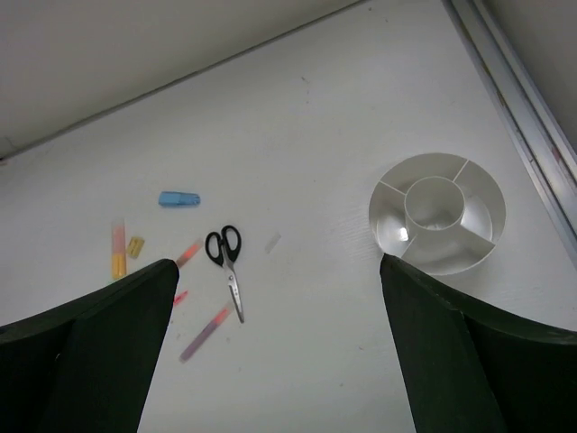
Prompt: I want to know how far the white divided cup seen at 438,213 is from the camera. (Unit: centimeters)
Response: 39.9 centimeters

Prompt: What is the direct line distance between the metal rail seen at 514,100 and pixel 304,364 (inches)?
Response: 19.1 inches

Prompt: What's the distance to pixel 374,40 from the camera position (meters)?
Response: 0.620 meters

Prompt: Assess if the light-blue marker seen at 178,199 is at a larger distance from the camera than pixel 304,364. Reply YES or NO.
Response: YES

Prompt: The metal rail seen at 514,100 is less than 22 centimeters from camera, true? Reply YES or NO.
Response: NO

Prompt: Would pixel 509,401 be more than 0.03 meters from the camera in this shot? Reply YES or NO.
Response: YES

